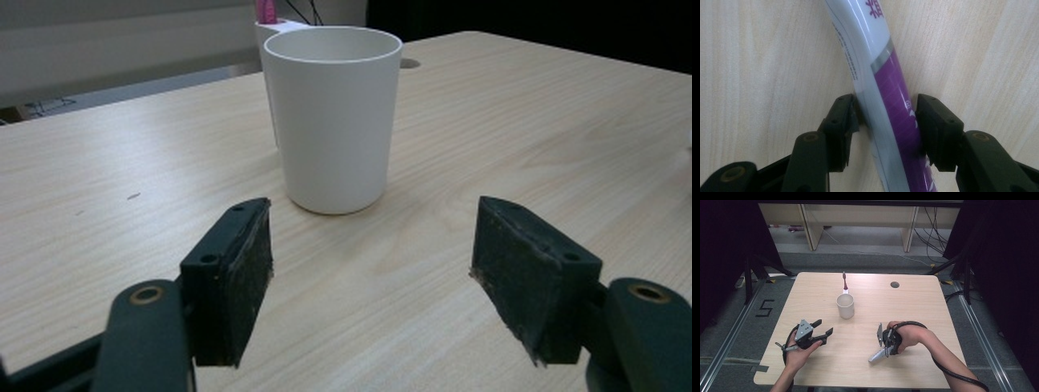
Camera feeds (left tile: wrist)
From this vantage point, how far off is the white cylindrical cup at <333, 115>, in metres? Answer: 0.181 m
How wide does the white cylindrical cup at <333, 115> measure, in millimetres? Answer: 70 mm
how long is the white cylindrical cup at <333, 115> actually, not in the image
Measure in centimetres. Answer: 11.7 cm
